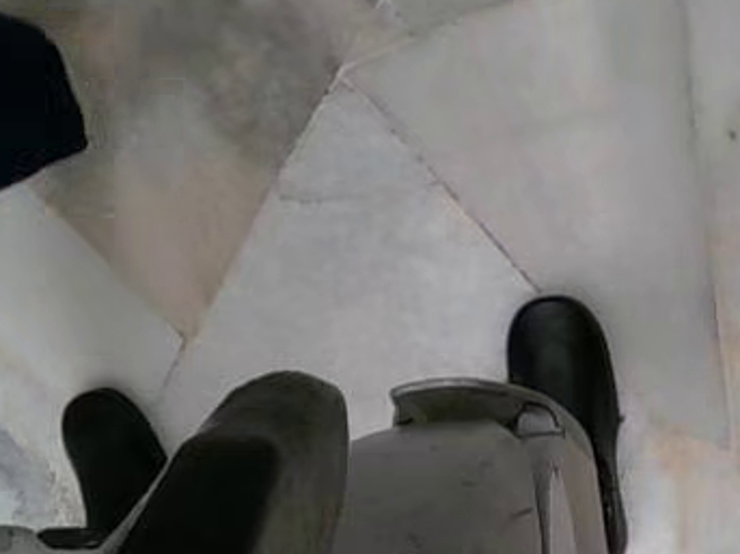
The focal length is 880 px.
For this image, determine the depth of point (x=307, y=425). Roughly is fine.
Maybe 0.09 metres.
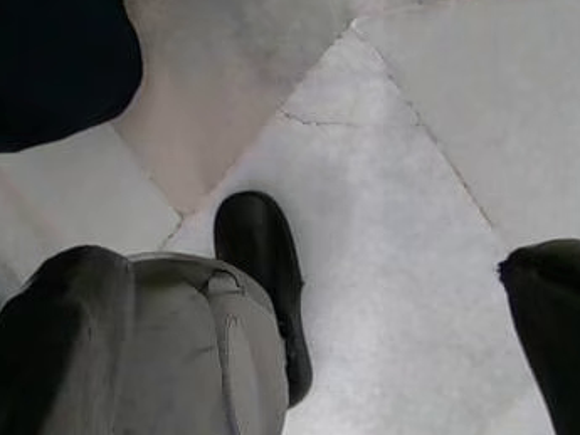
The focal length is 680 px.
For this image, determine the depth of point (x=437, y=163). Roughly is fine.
Maybe 0.61 metres.
